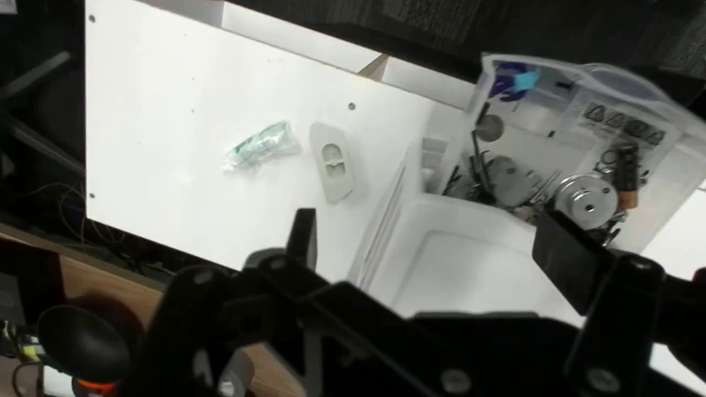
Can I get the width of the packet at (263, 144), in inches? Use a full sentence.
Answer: The true width of the packet at (263, 144) is 1.5 in.
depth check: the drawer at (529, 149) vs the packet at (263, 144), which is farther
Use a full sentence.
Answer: Between the drawer at (529, 149) and the packet at (263, 144), the one lying at greater depth is the packet.
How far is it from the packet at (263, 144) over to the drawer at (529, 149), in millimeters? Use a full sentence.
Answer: The distance of the packet at (263, 144) from the drawer at (529, 149) is about 276 mm.
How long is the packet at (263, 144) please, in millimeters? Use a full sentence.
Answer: The actual length of the packet at (263, 144) is close to 82 mm.
